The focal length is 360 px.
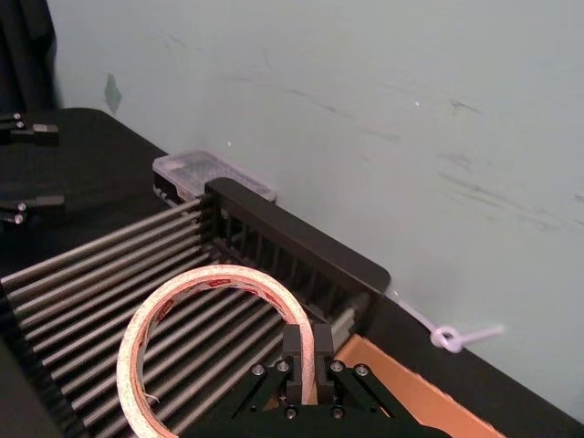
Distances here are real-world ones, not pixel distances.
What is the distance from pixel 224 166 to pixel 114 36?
1.144ft

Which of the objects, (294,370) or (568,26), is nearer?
(294,370)

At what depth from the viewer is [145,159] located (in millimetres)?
600

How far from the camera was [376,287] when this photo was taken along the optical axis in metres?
0.287

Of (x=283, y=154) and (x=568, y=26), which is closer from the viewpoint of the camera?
(x=568, y=26)

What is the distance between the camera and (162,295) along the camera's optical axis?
0.600 feet

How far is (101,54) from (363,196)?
0.607 meters

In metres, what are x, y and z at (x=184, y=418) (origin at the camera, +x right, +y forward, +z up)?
(-0.079, 0.258, -0.140)

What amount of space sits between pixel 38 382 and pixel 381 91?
0.363m

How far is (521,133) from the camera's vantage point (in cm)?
26.6

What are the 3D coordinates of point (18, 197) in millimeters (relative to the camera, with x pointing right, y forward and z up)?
(-356, 460, 35)

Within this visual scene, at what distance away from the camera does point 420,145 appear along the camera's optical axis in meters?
0.323

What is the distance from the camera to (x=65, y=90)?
0.864 metres

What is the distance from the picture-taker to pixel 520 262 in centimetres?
29.9

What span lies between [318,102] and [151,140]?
0.401 metres

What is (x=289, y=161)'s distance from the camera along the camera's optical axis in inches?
17.35

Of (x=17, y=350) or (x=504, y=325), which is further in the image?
(x=504, y=325)
